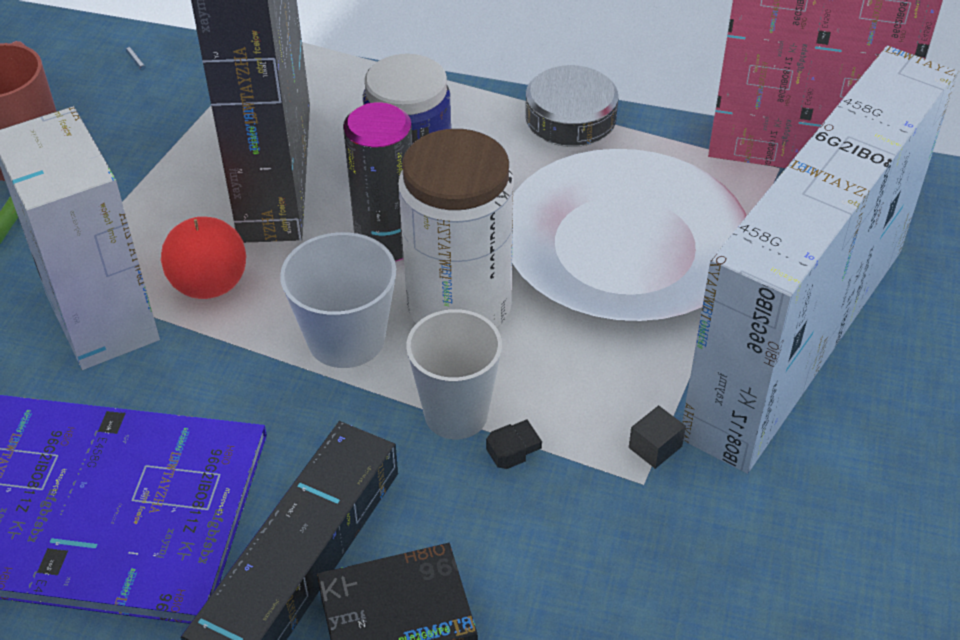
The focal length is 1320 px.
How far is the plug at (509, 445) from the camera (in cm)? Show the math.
Physical size ≈ 3.9 cm
Endpoints: (489, 454), (537, 434)
Size in pixels = √((537 − 489)² + (454 − 434)²) = 52 px
Depth = focal length × physical size / size in pixels = 1320 × 3.9 / 52 = 99.0 cm
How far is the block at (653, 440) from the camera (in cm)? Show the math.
Physical size ≈ 3.7 cm
Endpoints: (641, 456), (672, 416)
Size in pixels = √((672 − 641)² + (456 − 416)²) = 51 px
Depth = focal length × physical size / size in pixels = 1320 × 3.7 / 51 = 95.8 cm
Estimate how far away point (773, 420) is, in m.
0.955
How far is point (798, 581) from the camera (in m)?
0.899
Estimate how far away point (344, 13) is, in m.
2.482
